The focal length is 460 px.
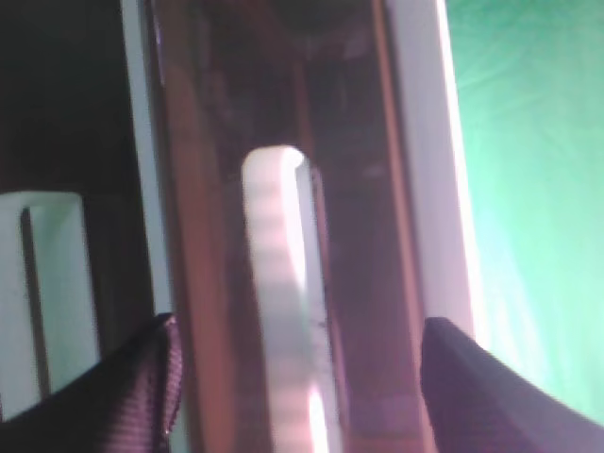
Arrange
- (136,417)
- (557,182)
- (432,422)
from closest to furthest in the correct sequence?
(136,417) → (432,422) → (557,182)

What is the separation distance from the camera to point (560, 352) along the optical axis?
32.3 cm

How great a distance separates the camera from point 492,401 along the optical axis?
7.8cm

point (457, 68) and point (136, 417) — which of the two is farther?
point (457, 68)

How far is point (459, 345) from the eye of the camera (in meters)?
0.10

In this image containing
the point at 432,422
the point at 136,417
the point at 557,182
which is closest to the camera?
the point at 136,417

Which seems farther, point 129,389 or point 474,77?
point 474,77

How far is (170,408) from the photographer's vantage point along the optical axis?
0.09 meters

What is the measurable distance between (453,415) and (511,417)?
0.037 ft

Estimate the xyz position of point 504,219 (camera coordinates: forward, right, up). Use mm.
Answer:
(327, 141, -7)

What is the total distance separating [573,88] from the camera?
32.5 centimetres

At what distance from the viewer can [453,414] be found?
0.270ft

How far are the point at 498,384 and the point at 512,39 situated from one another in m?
0.31

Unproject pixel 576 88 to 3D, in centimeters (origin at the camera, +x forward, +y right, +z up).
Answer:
(32.4, 18.9, 8.4)

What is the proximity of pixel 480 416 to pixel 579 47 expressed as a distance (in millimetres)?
333

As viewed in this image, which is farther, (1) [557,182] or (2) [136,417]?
(1) [557,182]

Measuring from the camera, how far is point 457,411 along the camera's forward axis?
0.08 metres

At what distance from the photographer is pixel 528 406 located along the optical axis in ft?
0.26

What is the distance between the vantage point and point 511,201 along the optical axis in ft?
1.07

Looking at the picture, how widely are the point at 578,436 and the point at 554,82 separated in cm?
31.4

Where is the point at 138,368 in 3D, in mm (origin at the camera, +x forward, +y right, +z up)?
(85, -30, -29)

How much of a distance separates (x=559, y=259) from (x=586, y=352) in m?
0.07
